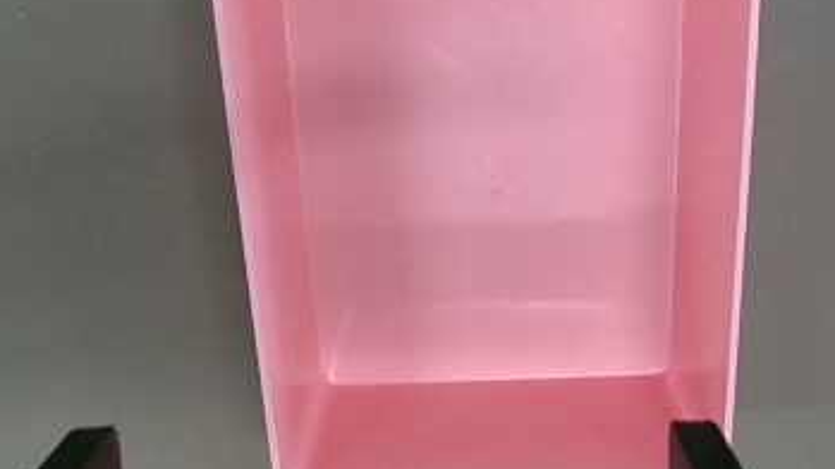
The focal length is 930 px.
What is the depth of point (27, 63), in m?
0.520
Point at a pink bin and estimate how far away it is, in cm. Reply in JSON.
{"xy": [491, 92], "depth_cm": 52.4}
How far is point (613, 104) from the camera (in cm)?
52.5
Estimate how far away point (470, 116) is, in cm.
52.9
